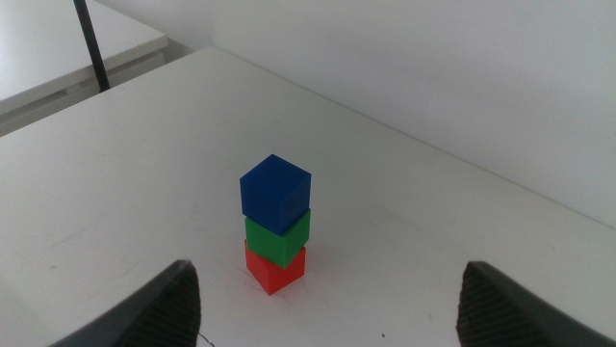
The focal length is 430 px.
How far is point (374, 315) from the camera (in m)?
0.48
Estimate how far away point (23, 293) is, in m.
0.48
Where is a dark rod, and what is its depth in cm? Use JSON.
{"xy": [87, 18], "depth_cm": 75.7}
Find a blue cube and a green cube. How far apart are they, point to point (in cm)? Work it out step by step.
Blue cube: pixel (274, 184), depth ≈ 41.1 cm
Green cube: pixel (276, 247), depth ≈ 44.6 cm
Difference across the image ≈ 6.5 cm
Depth difference = 44.6 − 41.1 = 3.5 cm
Total distance = √(difference across the image² + depth difference²) = √(6.5² + 3.5²) = 7.4 cm
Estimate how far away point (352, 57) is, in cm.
72.1
